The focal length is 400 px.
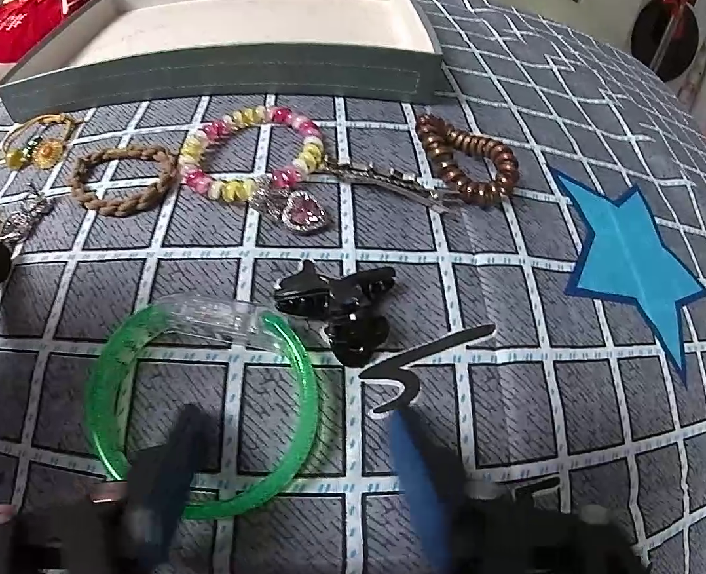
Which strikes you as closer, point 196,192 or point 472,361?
point 472,361

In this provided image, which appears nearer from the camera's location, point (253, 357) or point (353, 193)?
point (253, 357)

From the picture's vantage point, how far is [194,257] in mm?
150

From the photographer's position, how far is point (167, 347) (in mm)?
130

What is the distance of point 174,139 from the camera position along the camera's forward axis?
188 millimetres

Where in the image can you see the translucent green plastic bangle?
[308,411]

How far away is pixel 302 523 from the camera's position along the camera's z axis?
10.6cm

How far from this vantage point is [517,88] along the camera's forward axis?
0.259 m

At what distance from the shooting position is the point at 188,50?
181 mm

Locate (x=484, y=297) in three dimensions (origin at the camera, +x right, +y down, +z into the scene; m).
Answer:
(0.053, 0.004, 0.158)

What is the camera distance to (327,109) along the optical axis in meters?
0.211

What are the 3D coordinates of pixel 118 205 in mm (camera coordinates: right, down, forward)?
(-103, -38, 155)

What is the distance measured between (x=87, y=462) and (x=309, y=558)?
0.080m

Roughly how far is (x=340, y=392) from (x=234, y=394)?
0.035 m

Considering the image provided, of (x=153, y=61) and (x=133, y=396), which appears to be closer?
(x=133, y=396)

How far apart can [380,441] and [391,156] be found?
0.134m

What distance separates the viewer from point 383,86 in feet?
0.698
